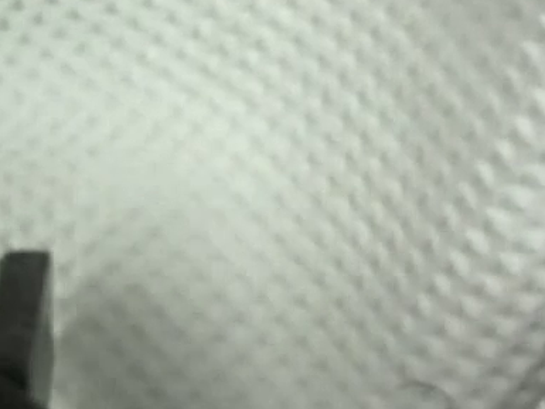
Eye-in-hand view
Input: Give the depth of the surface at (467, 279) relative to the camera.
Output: Around 6.5 inches
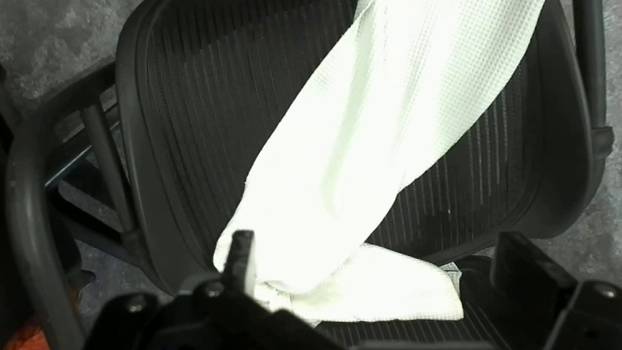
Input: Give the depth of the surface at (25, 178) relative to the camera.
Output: Around 13.2 inches
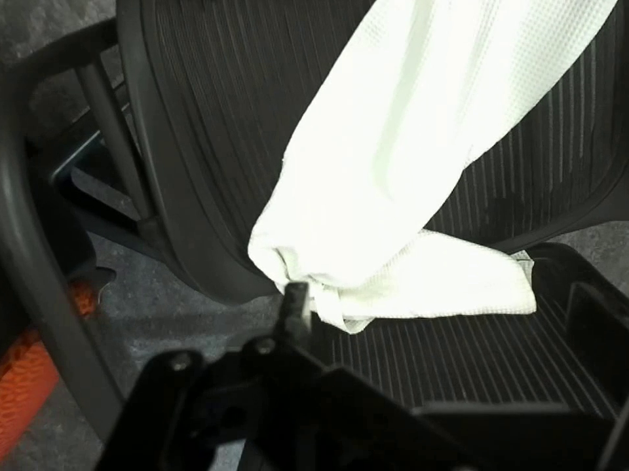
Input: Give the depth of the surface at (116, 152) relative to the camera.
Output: Around 18.8 inches
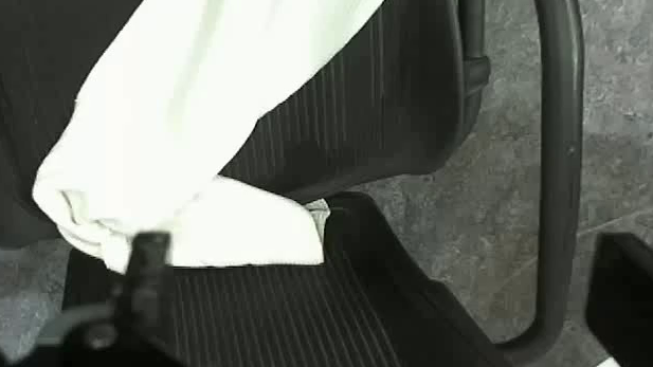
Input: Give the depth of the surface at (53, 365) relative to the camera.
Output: Around 4.4 inches
